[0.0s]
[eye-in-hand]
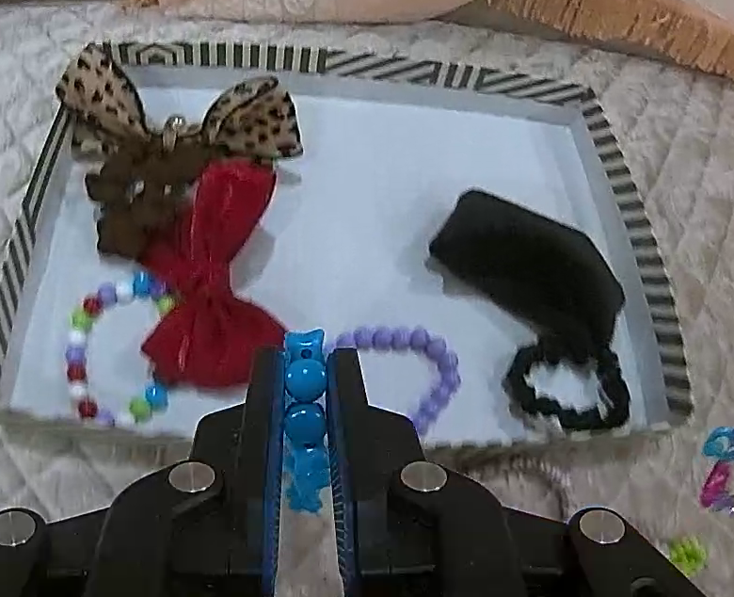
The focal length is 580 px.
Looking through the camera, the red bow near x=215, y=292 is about 0.253 m away.
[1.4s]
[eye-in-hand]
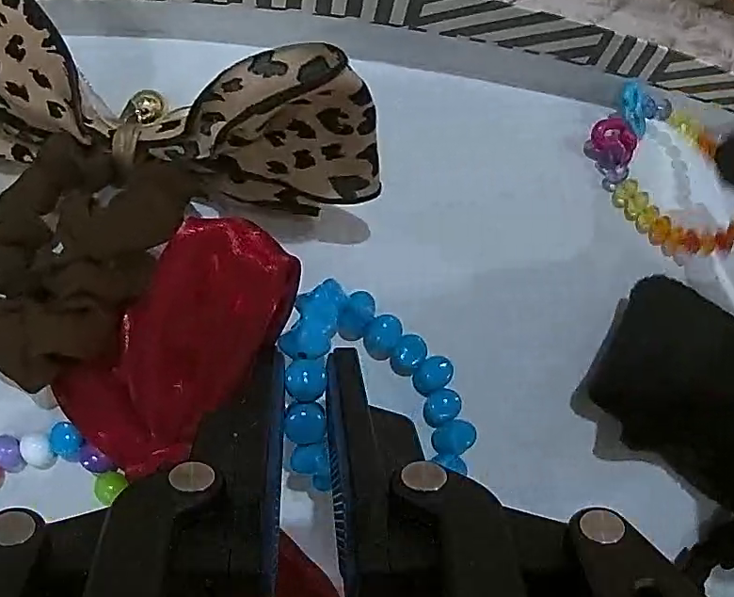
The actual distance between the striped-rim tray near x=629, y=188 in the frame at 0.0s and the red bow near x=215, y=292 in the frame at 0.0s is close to 0.243 m.
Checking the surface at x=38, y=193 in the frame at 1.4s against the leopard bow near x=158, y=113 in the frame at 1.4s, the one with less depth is the surface at x=38, y=193 in the frame at 1.4s.
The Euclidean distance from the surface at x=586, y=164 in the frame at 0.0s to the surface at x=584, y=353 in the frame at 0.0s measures 0.139 m.
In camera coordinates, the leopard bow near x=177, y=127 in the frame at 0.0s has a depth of 0.296 m.
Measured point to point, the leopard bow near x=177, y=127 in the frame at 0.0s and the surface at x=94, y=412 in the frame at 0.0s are 0.159 m apart.
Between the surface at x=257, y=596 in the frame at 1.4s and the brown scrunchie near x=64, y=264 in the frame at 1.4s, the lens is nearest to the surface at x=257, y=596 in the frame at 1.4s.
